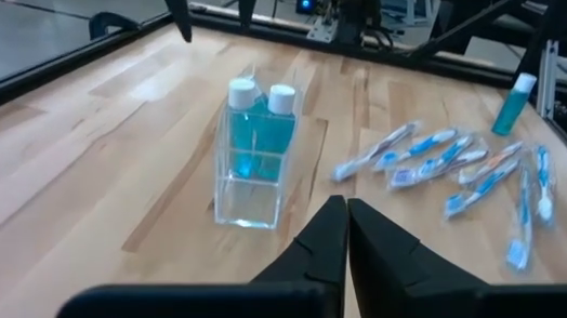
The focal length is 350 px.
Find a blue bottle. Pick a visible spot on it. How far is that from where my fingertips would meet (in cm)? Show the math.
Where the fingertips would meet: pixel (347, 212), depth ≈ 11.0 cm
Blue bottle: pixel (517, 98), depth ≈ 46.3 cm
Ahead = object depth - fingertip depth = 46.3 - 11.0 = 35.3 cm
Right of the fingertips ≈ 26.0 cm
Down from the fingertips ≈ -8.9 cm
Total distance = √(ahead² + right² + down²) = √(35.3² + 26.0² + (-8.9)²) = 44.7 cm
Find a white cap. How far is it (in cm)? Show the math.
Position in the image: (281, 97)
Opposite edges: (281, 84), (281, 114)
Span in pixels = 114 - 84 = 30 px
True span ≈ 2.5 cm
Distance from the camera = focal length · true span / span in pixels = 350 · 2.5 / 30 = 29.2 cm
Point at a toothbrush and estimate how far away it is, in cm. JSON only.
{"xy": [459, 201], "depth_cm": 34.4}
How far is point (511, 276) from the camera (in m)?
0.283
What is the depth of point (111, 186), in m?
0.292
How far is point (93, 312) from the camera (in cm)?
3.6
